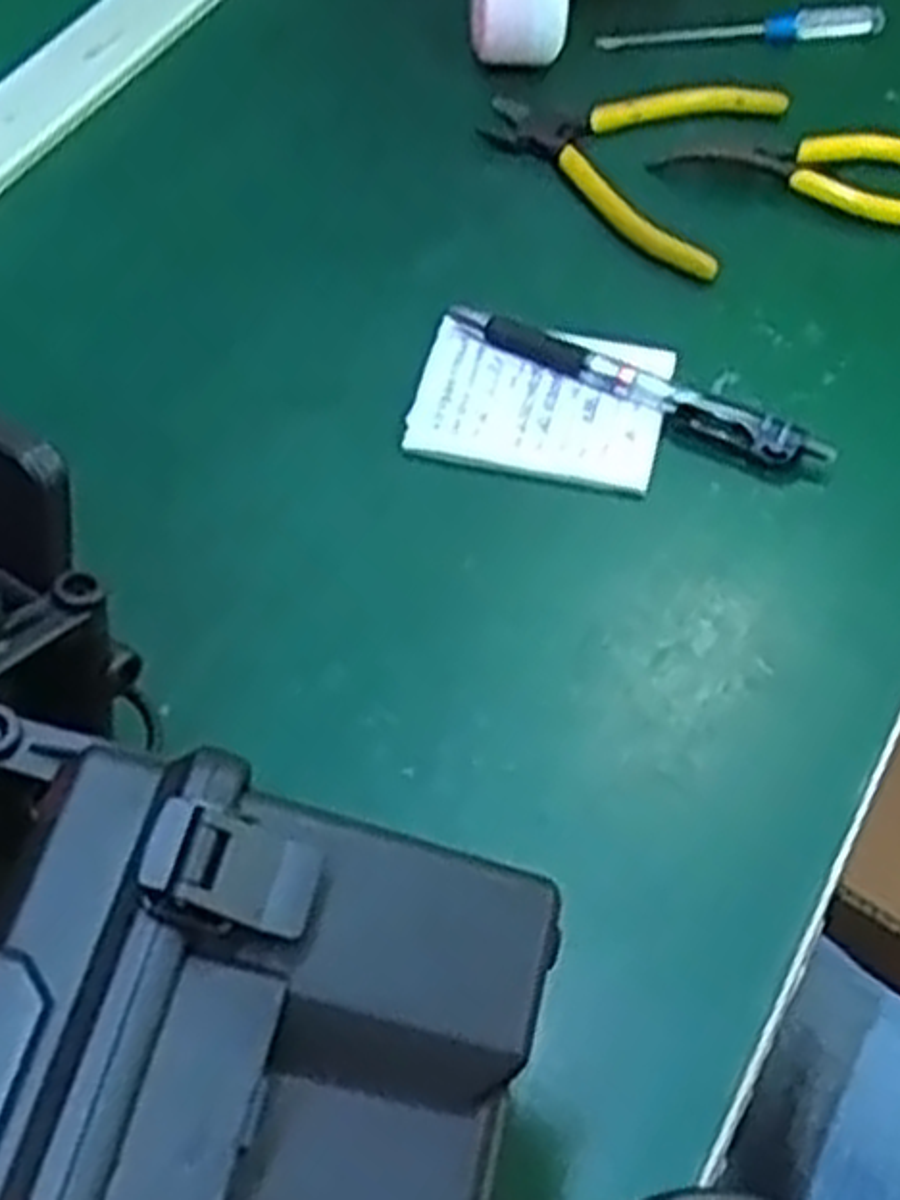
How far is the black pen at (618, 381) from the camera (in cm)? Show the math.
Edge pixels: (449, 317), (833, 460)
Physical size parallel to the image plane ≈ 14.8 cm
Apparent size = √((833 - 449)² + (460 - 317)²) = 410 px
Focal length ≈ 1460 px
Distance = focal length × physical size / apparent size = 1460 × 14.8 / 410 = 52.7 cm
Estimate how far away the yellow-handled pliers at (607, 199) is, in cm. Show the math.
Edge pixels: (491, 104), (791, 104)
Physical size parallel to the image plane ≈ 12.3 cm
Apparent size = 791 - 491 = 300 px
Distance = focal length × physical size / apparent size = 1460 × 12.3 / 300 = 59.9 cm
